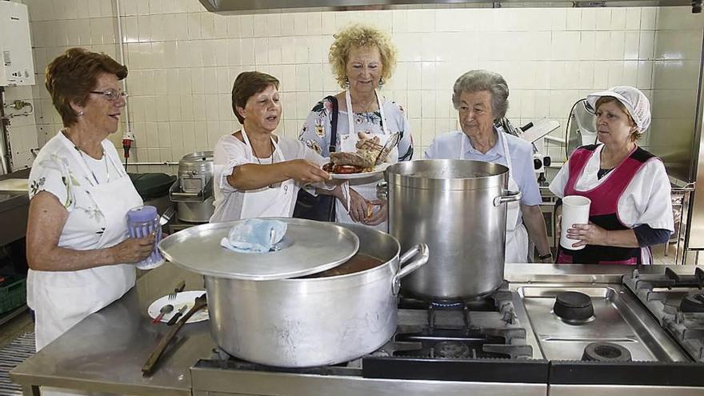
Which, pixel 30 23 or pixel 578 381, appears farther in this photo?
pixel 30 23

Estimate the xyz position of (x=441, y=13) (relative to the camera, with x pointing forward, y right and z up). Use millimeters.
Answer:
(3910, 619, 1283)

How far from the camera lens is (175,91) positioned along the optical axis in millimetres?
4309

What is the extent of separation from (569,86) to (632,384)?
321 centimetres

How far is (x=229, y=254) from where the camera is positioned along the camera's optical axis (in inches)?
45.3

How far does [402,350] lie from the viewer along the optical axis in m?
1.18

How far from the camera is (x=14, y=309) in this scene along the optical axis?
3.74 metres

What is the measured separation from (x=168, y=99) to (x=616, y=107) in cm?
332

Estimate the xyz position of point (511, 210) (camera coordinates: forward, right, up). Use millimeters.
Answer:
(2160, 612, -49)

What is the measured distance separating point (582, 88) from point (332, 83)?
1.76m

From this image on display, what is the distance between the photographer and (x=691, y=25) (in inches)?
136

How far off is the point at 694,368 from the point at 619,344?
217 millimetres

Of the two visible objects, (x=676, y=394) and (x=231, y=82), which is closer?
(x=676, y=394)

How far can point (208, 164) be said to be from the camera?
149 inches

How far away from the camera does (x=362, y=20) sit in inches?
156

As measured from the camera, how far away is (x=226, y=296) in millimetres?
1114

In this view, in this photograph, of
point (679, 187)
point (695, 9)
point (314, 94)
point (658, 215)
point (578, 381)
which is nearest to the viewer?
point (578, 381)

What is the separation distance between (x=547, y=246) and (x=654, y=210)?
465mm

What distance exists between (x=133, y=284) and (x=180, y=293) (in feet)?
0.89

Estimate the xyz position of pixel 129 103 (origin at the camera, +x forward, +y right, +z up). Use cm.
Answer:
(436, -172, 73)

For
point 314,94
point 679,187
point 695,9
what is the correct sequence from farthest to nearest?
point 314,94 → point 679,187 → point 695,9

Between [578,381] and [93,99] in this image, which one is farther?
[93,99]

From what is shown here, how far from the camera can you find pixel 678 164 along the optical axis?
11.6 ft
